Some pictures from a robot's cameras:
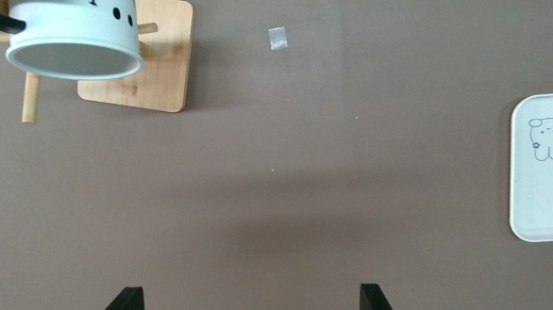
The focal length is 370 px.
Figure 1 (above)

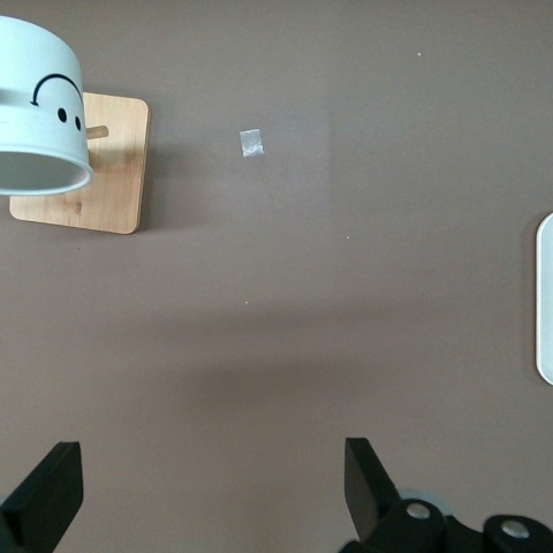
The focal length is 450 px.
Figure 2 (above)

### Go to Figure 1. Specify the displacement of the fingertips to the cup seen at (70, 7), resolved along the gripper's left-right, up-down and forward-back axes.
Left 13.4 cm, up 15.8 cm and forward 10.2 cm

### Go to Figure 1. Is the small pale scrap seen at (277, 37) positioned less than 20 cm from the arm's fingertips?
No

